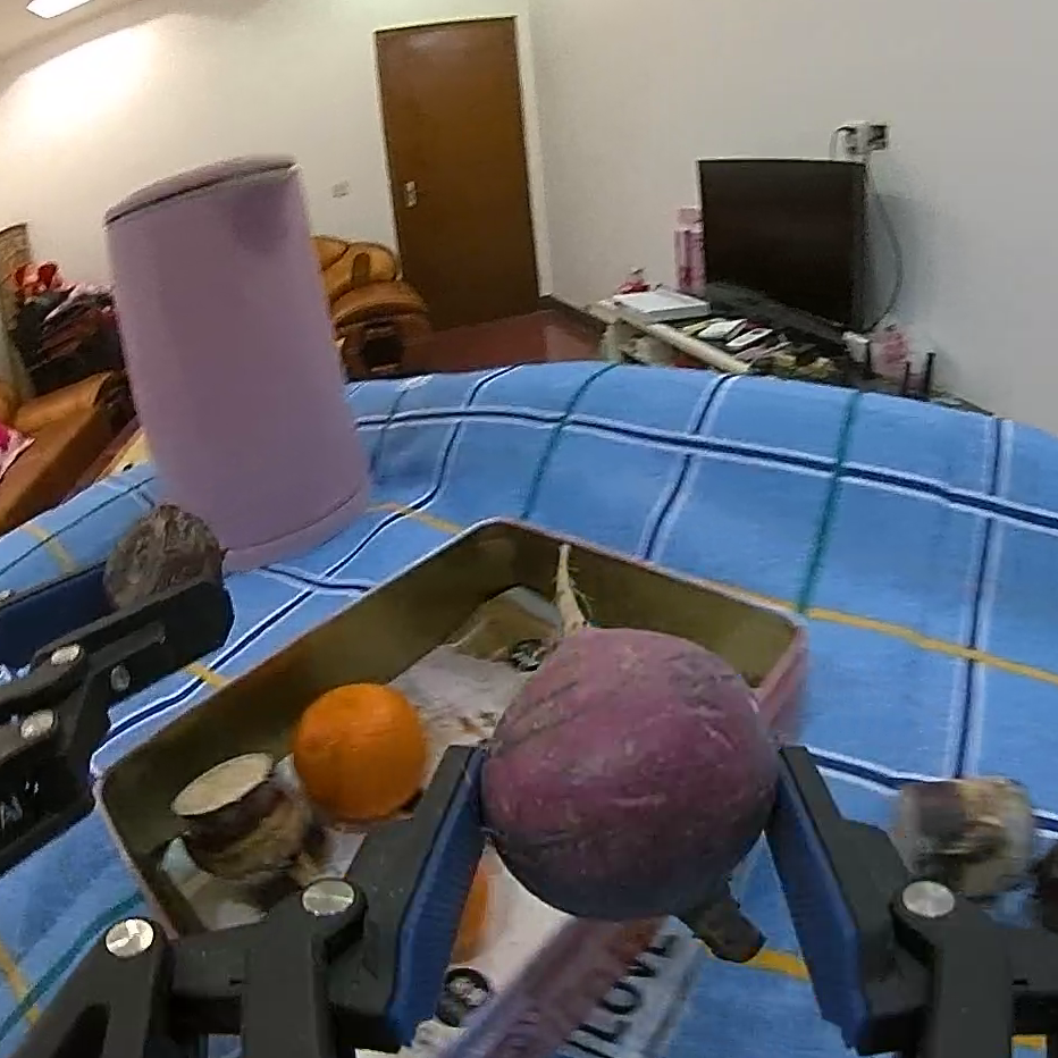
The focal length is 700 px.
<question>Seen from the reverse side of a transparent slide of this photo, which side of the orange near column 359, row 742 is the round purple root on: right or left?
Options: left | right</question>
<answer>left</answer>
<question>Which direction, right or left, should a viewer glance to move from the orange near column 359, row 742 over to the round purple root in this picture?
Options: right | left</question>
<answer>right</answer>
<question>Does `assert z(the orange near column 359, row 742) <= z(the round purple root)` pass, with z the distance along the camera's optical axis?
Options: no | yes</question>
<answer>no</answer>
